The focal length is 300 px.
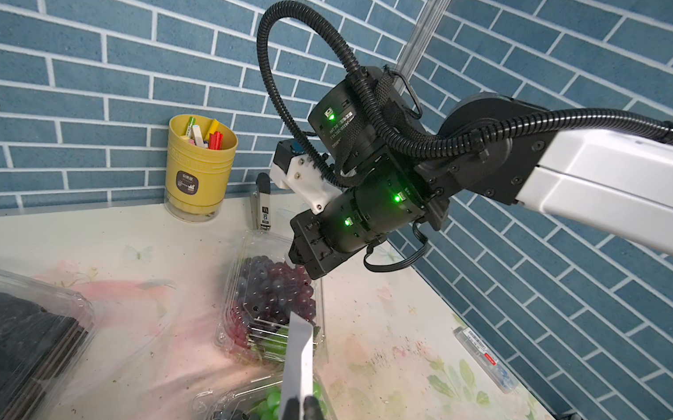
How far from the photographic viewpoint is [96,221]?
0.45m

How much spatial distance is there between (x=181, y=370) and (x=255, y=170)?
0.46m

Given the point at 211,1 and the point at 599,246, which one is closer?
the point at 211,1

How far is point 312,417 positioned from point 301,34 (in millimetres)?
635

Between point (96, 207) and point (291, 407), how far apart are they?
1.909 feet

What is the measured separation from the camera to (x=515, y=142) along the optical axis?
0.20 metres

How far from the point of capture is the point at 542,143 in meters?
0.20

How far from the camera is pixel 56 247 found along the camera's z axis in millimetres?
385

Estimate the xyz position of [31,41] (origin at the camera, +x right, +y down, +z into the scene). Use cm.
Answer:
(-38.1, -19.8, 34.3)

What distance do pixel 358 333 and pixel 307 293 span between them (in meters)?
0.15

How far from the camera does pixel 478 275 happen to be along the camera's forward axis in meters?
0.74

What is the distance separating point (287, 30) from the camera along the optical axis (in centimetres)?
56.7

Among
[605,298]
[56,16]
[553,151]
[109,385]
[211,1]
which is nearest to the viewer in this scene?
[553,151]

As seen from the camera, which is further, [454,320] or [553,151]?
[454,320]

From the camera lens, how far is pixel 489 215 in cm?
71.6

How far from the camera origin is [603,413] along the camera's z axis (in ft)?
1.97

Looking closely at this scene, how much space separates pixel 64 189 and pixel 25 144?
88 millimetres

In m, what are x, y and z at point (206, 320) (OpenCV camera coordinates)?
(-0.195, 0.155, 0.412)

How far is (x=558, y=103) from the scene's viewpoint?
2.076 ft

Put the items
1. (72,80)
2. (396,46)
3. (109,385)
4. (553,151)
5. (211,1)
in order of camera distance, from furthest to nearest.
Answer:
(396,46)
(211,1)
(72,80)
(109,385)
(553,151)

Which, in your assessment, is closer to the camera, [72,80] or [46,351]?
[46,351]

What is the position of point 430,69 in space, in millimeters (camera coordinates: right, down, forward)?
(222, -317, 788)

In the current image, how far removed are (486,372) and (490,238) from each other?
0.27 meters
